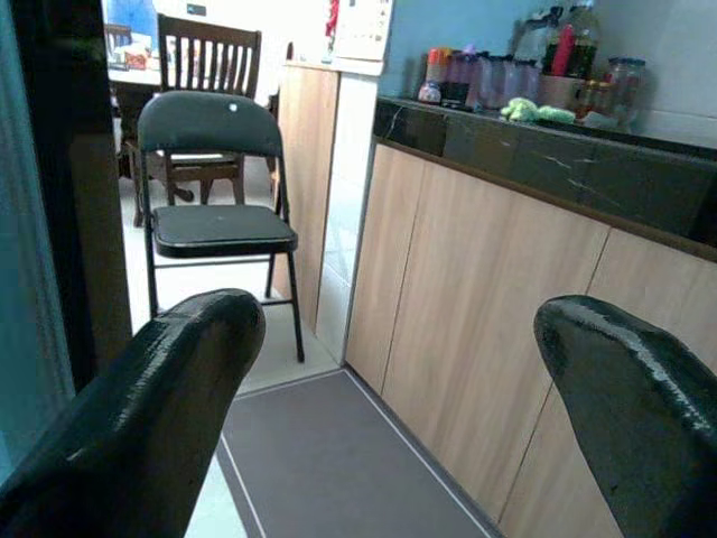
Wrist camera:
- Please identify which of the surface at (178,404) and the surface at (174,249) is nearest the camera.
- the surface at (178,404)
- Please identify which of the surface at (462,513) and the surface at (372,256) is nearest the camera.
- the surface at (462,513)
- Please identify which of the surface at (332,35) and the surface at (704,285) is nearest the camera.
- the surface at (704,285)
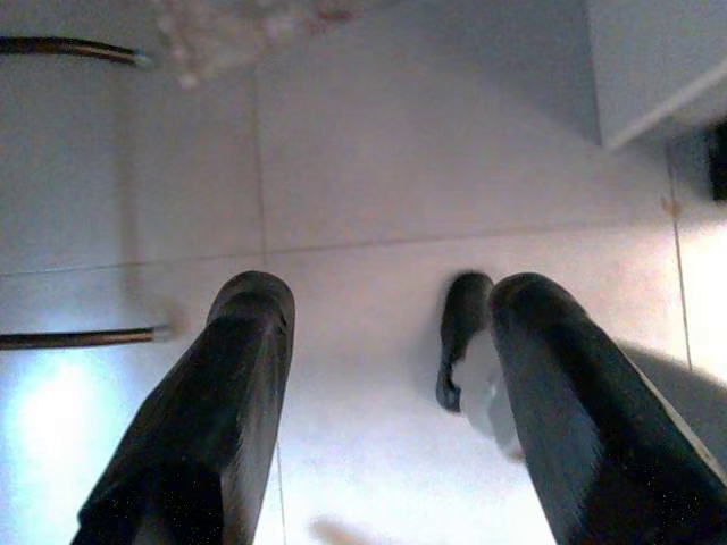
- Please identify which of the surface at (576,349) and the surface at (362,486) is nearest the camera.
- the surface at (576,349)
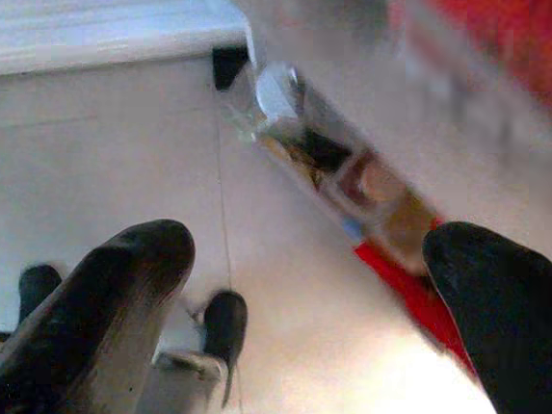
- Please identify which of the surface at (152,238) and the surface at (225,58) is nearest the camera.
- the surface at (152,238)
